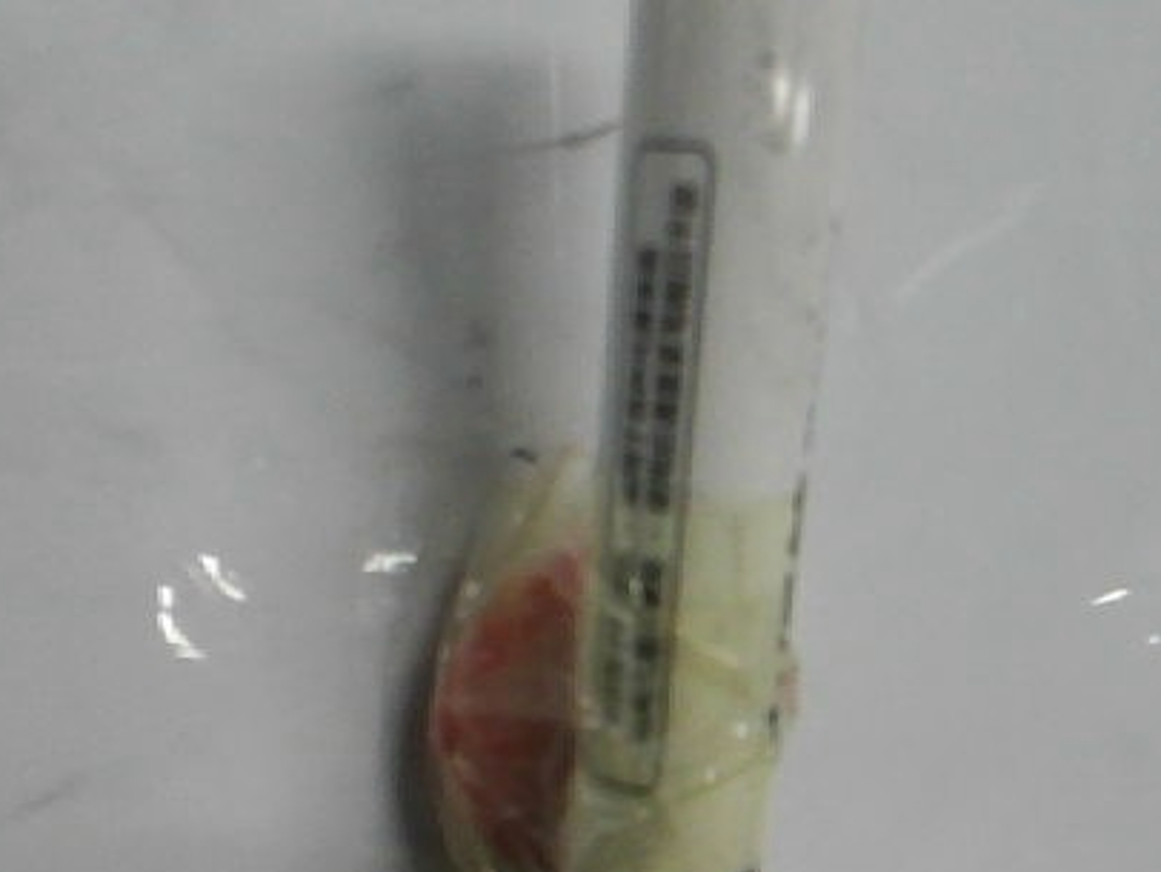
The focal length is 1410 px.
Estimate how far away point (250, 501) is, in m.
0.107
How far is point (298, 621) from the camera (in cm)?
10.9
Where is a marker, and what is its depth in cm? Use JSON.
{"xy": [733, 127], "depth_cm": 8.0}
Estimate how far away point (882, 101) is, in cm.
12.4
